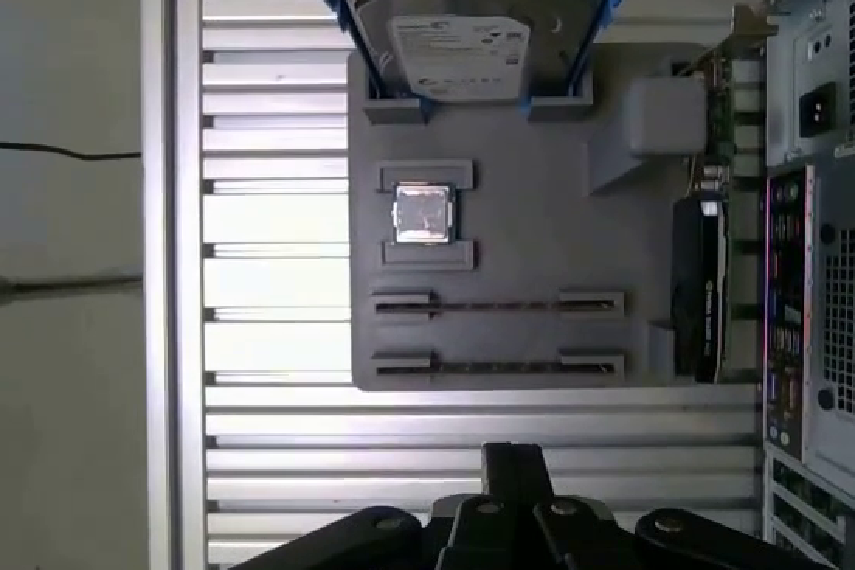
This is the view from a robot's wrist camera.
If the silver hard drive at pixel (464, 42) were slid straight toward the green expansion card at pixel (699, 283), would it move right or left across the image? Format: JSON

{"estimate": "right"}

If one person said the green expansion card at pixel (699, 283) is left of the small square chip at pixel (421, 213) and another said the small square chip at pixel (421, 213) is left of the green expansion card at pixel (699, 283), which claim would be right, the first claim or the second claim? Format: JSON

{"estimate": "the second claim"}

